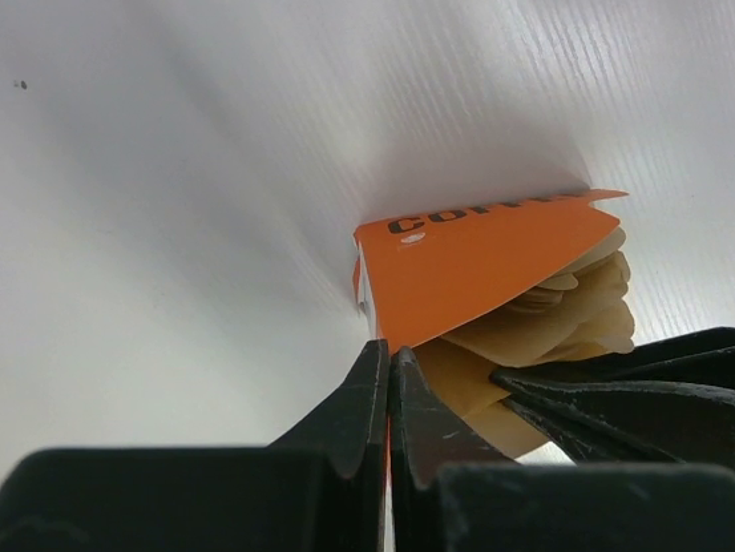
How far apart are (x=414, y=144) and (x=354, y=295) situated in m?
0.084

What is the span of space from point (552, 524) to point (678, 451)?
0.102 metres

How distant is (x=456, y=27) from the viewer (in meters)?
0.230

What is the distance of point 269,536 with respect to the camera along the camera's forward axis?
0.100 ft

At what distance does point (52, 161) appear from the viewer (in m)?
0.236

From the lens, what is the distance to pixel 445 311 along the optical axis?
0.162 m

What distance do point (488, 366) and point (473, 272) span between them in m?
0.034

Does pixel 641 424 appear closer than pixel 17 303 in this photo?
Yes

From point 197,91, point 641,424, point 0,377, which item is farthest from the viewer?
point 0,377

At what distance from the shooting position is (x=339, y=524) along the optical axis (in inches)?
1.80

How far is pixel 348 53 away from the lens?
23.1 centimetres

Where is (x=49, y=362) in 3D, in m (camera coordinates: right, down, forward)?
(-0.167, 0.046, 0.275)

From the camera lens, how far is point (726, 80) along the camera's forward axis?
0.822 feet

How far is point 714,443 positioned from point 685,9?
222 mm

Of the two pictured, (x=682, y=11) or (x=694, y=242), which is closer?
(x=682, y=11)

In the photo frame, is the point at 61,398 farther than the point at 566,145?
Yes

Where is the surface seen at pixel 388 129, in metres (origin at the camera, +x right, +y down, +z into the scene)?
(0.010, -0.068, 0.245)

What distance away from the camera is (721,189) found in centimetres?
27.4

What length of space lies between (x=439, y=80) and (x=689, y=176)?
0.146m

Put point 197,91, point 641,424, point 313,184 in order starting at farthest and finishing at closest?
1. point 313,184
2. point 197,91
3. point 641,424

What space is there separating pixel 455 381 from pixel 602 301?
0.230ft

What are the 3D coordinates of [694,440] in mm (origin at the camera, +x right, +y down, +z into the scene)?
(69, 35, 105)

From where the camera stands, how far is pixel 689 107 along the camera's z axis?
25.4 centimetres
